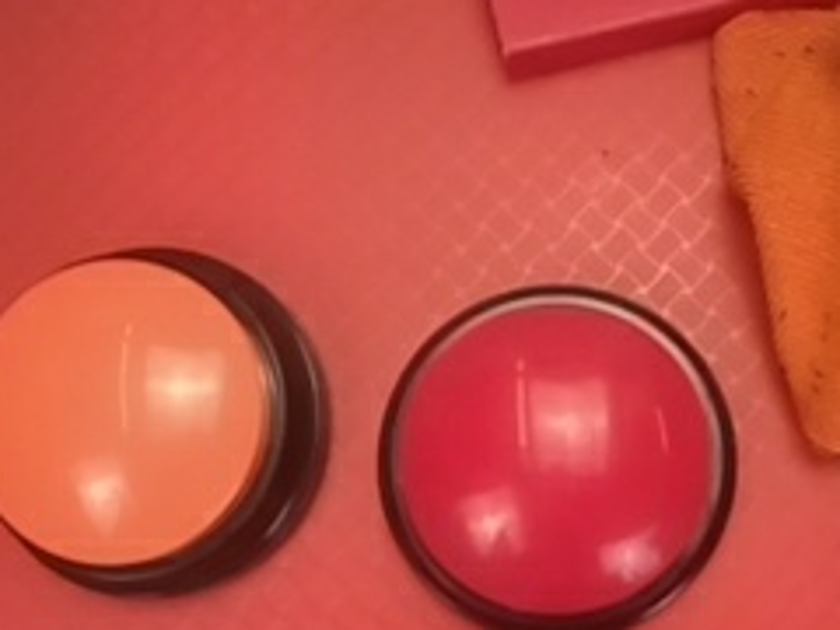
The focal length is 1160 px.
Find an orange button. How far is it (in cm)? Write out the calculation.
Position in the image: (127, 418)
Endpoints: (10, 525), (225, 309)
Apparent size = sqrt((225 - 10)^2 + (525 - 309)^2) = 305 px
Physical size: about 7.0 cm
Depth = focal length * physical size / apparent size = 1160 * 7.0 / 305 = 26.6 cm
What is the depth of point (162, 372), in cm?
26.4
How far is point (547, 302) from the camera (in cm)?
27.4
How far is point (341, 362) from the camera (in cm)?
29.8
